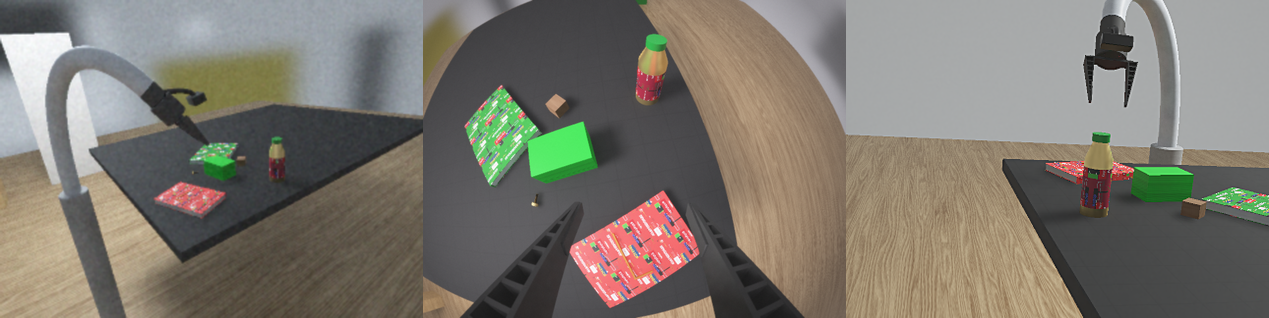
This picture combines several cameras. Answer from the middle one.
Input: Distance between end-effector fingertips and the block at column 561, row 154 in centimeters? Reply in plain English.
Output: From the fingertips, the distance to the block at column 561, row 154 comes to 16.8 centimeters.
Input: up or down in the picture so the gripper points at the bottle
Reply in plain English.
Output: For the jaws to point directly at the bottle, the camera frame direction is up.
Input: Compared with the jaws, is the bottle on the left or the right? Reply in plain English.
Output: To grasp the bottle, the jaws have to slide right.
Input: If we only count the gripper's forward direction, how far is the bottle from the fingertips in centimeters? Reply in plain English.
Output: The approach depth from the fingertips to the bottle is about 18.0 centimeters.
